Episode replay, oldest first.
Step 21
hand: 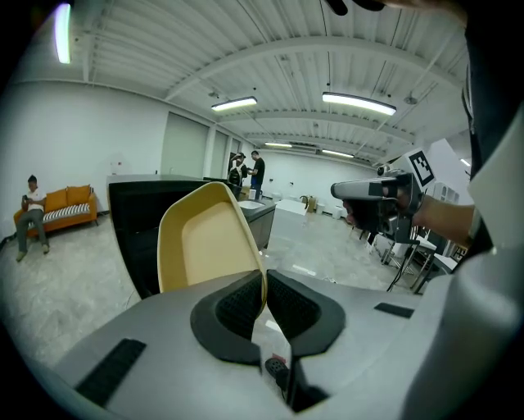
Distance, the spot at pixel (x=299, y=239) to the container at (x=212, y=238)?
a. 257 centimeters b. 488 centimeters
a.
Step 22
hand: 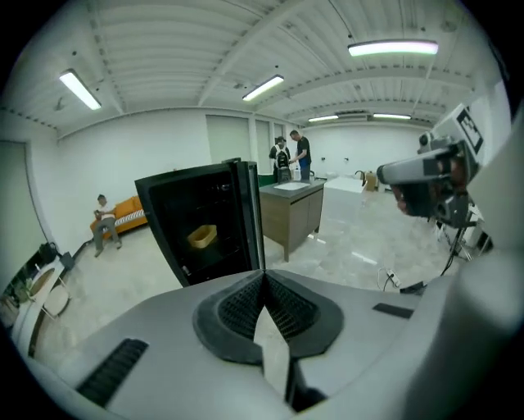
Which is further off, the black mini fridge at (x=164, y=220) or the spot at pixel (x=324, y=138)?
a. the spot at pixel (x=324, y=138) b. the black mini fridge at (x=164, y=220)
a.
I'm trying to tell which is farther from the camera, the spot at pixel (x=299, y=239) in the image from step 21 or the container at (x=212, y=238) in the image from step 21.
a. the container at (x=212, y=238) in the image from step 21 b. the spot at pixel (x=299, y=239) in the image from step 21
b.
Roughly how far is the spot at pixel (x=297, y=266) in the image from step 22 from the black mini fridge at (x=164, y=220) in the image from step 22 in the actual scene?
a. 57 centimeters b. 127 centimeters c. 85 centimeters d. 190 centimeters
b.
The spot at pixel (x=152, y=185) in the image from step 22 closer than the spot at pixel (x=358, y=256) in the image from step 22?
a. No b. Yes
b.
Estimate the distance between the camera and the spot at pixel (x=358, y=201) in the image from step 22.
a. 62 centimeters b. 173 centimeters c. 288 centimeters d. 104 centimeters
b.
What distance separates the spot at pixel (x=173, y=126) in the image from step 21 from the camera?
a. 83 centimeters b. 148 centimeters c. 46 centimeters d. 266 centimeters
d.
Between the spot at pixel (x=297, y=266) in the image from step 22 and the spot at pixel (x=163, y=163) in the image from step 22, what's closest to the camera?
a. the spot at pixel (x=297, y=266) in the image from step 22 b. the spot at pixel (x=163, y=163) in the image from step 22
a.
